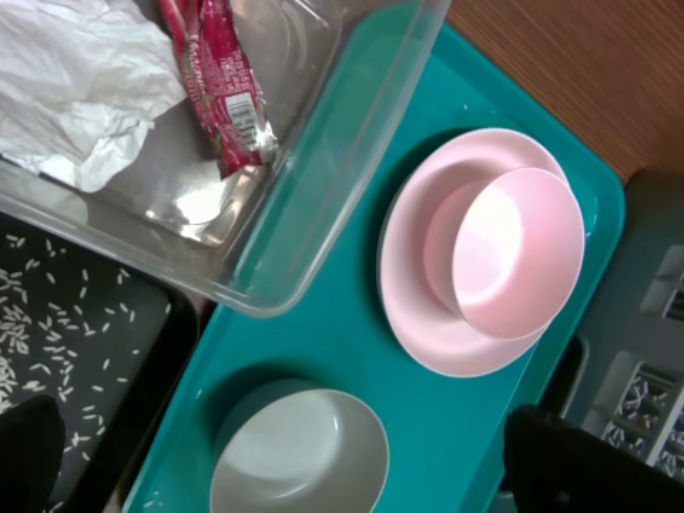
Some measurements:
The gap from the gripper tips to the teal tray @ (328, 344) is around 238mm.
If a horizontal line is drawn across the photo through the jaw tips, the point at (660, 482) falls below it.
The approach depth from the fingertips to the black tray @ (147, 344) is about 158mm.
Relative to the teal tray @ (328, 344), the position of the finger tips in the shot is lower.
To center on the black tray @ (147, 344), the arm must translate left.
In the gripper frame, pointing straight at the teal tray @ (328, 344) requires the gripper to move down.
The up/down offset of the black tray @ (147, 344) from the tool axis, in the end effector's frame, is 98mm down.
